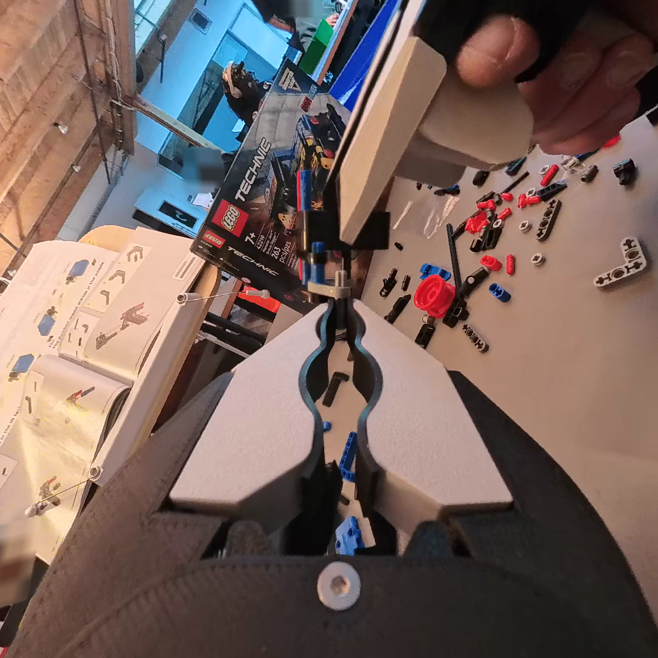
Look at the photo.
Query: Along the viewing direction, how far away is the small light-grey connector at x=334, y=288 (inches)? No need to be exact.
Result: 5 in.
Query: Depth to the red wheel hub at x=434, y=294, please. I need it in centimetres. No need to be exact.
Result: 29 cm.
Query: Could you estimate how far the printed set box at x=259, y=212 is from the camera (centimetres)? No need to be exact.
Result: 38 cm.
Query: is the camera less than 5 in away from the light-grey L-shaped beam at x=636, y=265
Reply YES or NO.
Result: NO.
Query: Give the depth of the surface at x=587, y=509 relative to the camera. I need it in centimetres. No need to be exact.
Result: 6 cm.
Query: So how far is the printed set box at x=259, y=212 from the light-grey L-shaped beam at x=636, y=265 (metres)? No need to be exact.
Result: 0.32 m.
